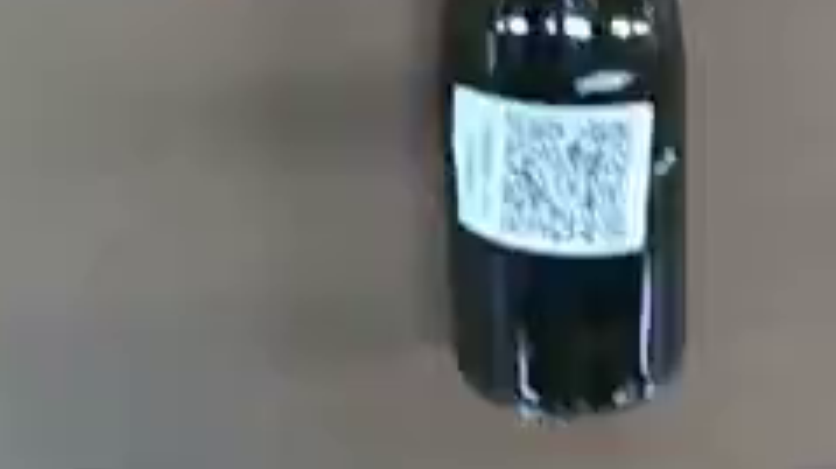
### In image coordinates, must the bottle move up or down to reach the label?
Down.

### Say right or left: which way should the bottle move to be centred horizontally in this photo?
Left.

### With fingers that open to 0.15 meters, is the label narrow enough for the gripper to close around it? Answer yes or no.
Yes.

